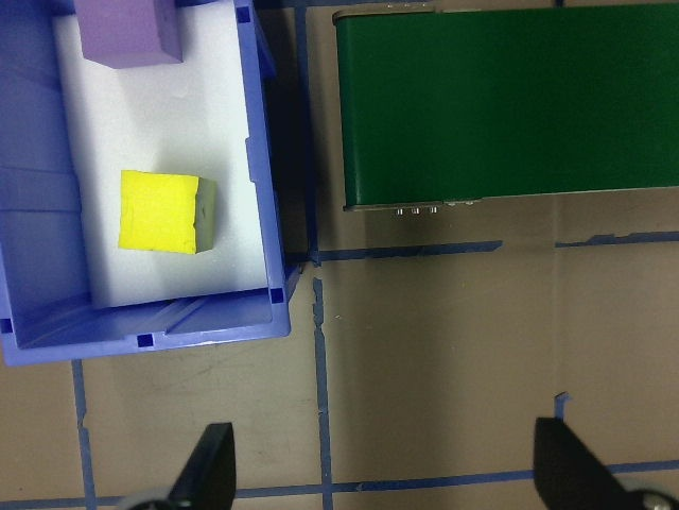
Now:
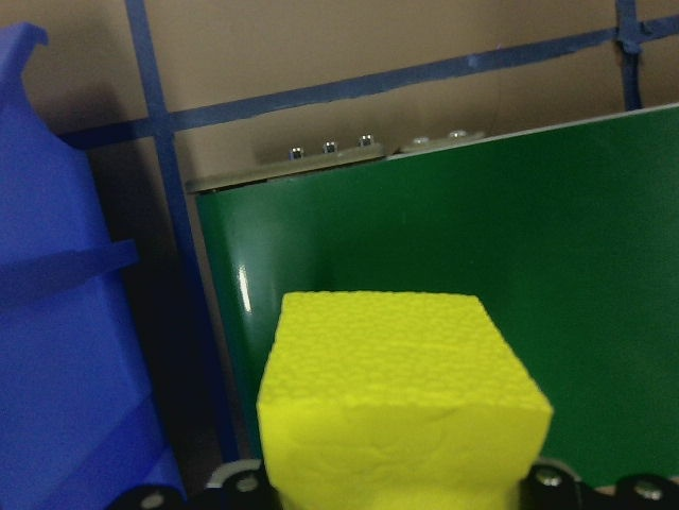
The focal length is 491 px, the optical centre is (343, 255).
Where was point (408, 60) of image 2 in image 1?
out of view
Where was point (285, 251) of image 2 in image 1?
[381, 51]
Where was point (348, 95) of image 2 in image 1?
out of view
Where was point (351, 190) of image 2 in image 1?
[418, 25]
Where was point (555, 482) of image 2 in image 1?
on the gripper
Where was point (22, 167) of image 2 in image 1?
out of view
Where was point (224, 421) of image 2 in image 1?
[309, 182]
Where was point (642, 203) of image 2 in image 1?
[551, 50]
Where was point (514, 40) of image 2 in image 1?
out of view
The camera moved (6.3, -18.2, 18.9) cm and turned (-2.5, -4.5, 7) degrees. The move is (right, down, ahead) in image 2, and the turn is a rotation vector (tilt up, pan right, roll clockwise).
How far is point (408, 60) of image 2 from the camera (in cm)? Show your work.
Match in image 1: out of view, so can't triangulate
Depth ≈ 24.9 cm
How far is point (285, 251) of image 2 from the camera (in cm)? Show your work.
Match in image 1: (381, 51)
Lens distortion: small
Without the rotation = (381, 51) rotated by (2.5, 4.5, -7) degrees = (394, 18)
Disparity in y = 18 - 251 = -233 px
Pixels from centre = 18 - 255 = -237 px
Depth = (focal length * move down - pixels from centre * move ahead) / disparity = (491 * (-18.2) - (-237) * 18.9) / (-233) = (-8936.2 - (-4479.3)) / (-233) = -4456.9 / (-233) = 19.1 cm
